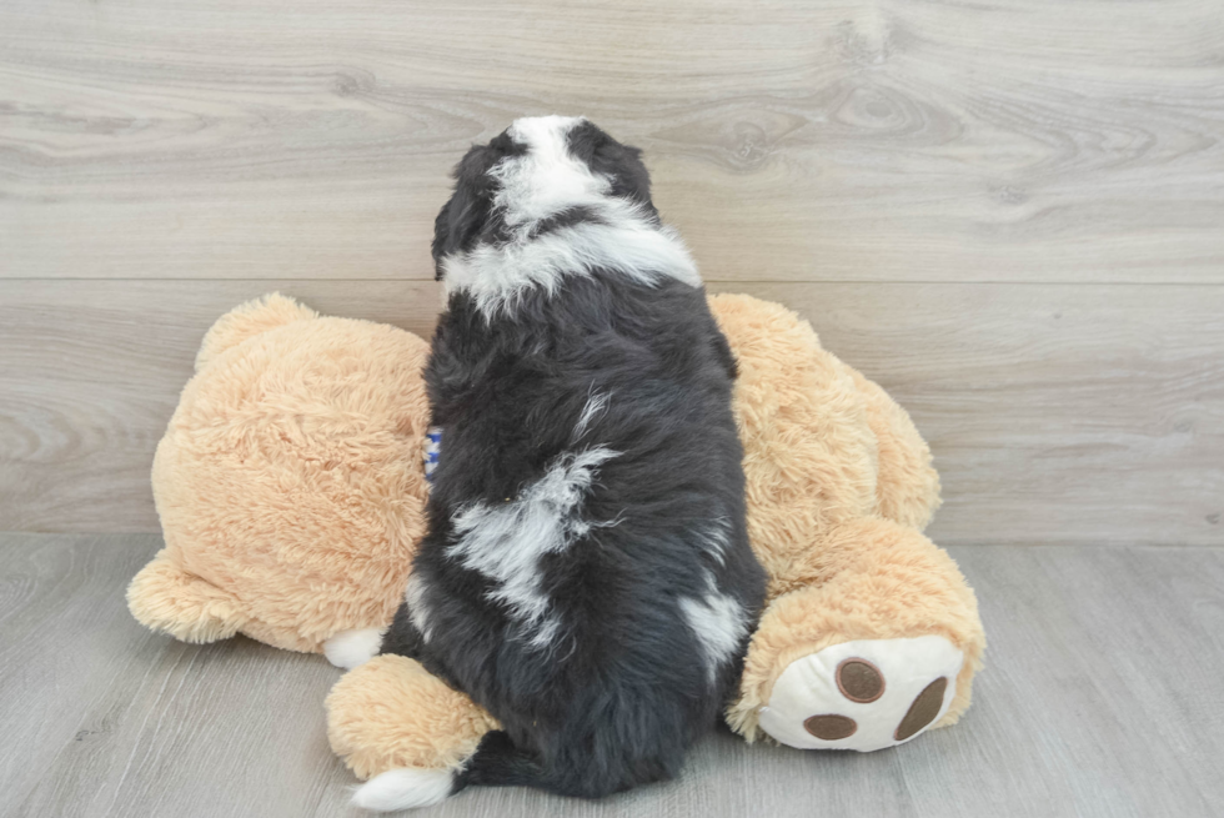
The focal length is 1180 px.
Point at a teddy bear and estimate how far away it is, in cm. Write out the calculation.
Position in the image: (359, 493)
Endpoints: (153, 481), (964, 581)
Apparent size = √((964 − 153)² + (581 − 481)²) = 817 px
Actual size ≈ 45.0 cm
Distance from the camera = focal length × actual size ÷ apparent size = 1180 × 45.0 ÷ 817 = 65.0 cm
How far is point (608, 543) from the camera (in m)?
0.545
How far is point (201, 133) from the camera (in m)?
0.709
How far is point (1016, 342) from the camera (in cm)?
75.0
